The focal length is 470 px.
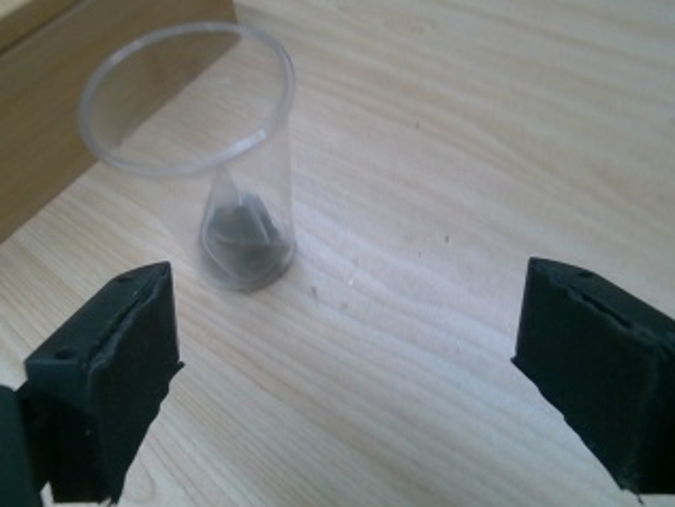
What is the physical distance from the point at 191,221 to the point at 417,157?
137mm

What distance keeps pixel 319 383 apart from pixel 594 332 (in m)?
0.129

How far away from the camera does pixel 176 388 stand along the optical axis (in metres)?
0.188

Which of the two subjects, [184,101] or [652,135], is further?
[652,135]

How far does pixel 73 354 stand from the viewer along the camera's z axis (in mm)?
62

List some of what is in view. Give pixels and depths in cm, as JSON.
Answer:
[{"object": "dark pyramid-shaped tea bag", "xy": [244, 225], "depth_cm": 16.8}]

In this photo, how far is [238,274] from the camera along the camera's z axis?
197mm

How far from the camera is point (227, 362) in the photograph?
0.637 feet

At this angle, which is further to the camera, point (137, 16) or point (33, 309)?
point (137, 16)

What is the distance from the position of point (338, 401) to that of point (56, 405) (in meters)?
0.136

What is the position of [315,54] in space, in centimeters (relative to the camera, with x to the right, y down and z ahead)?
(-1.5, -13.0, 30.2)

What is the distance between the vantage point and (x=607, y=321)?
75mm

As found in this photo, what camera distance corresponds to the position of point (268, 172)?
0.498 ft

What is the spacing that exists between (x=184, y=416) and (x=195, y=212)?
8.5cm

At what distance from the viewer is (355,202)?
237 millimetres

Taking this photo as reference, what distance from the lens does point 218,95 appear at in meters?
0.183

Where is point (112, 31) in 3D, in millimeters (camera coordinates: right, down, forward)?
(-116, -114, 230)

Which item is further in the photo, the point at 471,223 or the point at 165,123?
the point at 471,223
